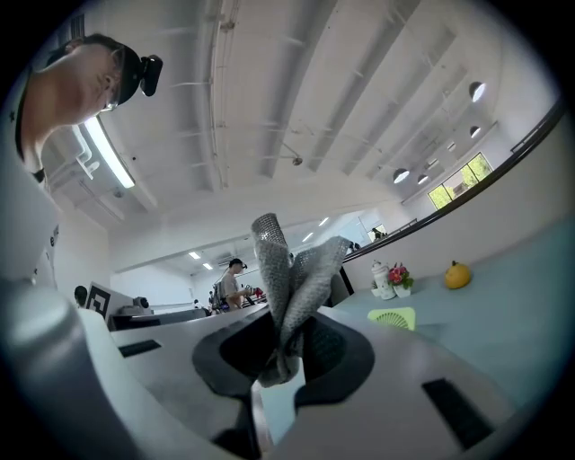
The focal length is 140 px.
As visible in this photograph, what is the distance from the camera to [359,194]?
4.116 metres

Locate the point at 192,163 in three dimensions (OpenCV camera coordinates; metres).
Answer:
(-1.707, -1.288, 1.968)

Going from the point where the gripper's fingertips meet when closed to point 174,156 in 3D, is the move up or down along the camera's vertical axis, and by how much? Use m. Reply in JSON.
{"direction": "up", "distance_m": 1.353}

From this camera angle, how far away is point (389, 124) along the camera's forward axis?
2.455 meters

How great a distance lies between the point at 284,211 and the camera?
9.998 ft

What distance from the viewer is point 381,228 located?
4436mm

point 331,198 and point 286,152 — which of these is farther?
point 331,198

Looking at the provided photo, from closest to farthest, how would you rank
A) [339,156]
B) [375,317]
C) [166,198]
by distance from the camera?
1. [375,317]
2. [166,198]
3. [339,156]

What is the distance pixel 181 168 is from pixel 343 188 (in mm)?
4232

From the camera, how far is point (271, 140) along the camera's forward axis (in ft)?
7.924

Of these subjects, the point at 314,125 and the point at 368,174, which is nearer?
the point at 314,125

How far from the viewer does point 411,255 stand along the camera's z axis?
0.520 metres

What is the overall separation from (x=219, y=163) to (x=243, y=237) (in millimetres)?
1460

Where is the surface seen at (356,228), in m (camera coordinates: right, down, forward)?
(2.816, -0.239, 5.186)

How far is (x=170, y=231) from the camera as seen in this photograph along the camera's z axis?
6.973 ft

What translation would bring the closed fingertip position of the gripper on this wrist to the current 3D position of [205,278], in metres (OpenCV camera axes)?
(-3.528, 1.859, 5.021)

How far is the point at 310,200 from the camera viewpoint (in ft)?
11.139

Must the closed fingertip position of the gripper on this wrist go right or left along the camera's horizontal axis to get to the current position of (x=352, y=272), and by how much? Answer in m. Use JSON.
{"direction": "right", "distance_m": 0.481}

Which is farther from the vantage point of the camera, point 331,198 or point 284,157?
point 331,198

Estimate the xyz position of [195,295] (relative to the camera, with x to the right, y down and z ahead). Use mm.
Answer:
(-3858, 2540, 4730)

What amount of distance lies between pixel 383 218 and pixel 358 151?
96.22 inches

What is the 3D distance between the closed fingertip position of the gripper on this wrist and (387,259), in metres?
0.784

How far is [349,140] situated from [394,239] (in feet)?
12.279

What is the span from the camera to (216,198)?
2.646m

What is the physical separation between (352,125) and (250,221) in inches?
133.58

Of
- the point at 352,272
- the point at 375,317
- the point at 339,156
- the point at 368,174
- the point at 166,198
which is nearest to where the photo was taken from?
the point at 375,317

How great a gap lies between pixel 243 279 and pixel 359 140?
5661 mm
